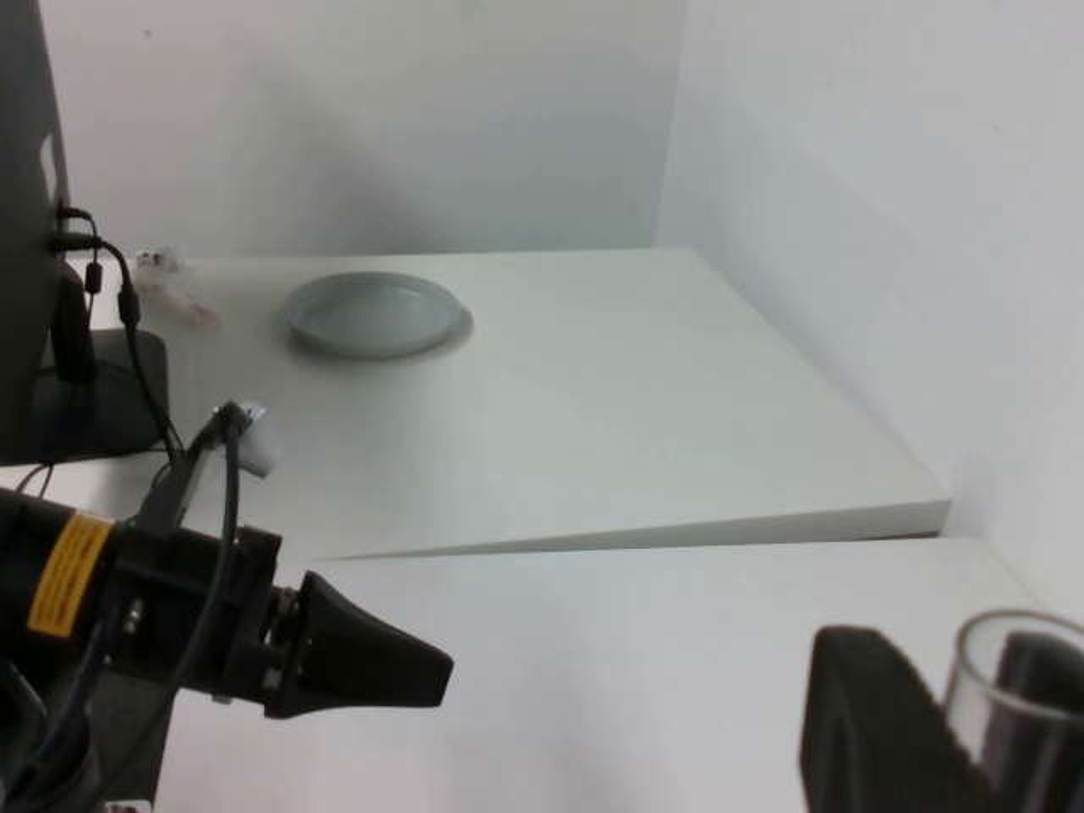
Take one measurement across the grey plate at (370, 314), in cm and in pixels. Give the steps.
Real span ≈ 20.9 cm
Edge pixels: (285, 315), (461, 315)
Apparent span = 461 - 285 = 176 px
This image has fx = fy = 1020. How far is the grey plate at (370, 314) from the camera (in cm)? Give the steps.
Distance = focal length * real span / apparent span = 1020 * 20.9 / 176 = 121.1 cm
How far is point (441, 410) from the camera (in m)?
1.032
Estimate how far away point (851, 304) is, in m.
1.087
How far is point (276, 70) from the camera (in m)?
1.630
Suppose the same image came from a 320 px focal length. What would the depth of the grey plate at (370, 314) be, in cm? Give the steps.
Distance = focal length * real span / apparent span = 320 * 20.9 / 176 = 38.0 cm
